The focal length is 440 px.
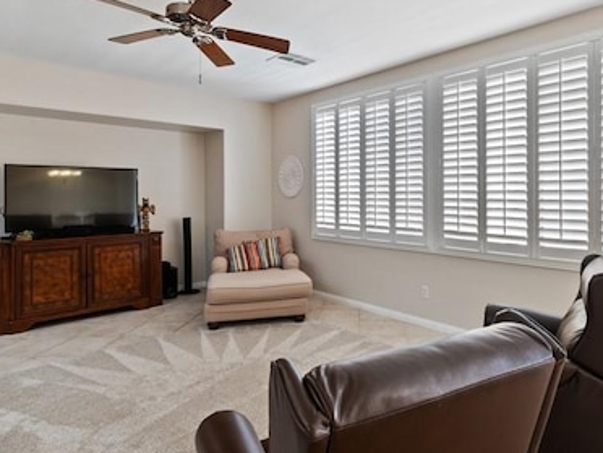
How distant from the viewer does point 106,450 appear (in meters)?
2.43

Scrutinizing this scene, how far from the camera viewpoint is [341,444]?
2.58 feet

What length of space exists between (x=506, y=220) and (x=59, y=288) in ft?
13.9

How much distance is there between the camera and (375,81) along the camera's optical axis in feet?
14.7

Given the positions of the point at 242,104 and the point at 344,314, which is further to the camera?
the point at 242,104

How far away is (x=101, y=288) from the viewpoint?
4.93m

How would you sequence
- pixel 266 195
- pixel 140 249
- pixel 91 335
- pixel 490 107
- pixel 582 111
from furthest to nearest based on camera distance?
pixel 266 195
pixel 140 249
pixel 91 335
pixel 490 107
pixel 582 111

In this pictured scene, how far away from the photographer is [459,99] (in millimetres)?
3649

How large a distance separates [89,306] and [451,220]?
12.2 feet

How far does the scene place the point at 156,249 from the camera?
5.24 meters

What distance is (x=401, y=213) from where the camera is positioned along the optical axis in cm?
429

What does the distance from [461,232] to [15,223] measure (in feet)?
14.0

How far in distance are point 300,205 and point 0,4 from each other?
344cm

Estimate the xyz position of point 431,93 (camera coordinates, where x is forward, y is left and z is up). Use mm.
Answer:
(3894, -1229, 1242)

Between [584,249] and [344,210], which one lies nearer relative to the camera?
[584,249]

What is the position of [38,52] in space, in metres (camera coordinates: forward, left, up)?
(4.13, 2.28, 1.54)

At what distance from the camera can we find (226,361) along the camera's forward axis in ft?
11.6

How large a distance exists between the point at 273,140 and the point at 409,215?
2.58 m

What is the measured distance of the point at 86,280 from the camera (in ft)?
15.9

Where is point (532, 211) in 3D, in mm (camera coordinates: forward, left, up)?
(3155, -1778, 111)

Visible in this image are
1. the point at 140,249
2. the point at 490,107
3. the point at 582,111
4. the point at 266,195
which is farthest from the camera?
the point at 266,195

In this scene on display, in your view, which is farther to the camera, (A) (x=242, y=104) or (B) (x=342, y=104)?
(A) (x=242, y=104)

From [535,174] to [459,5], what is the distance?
1.36 m
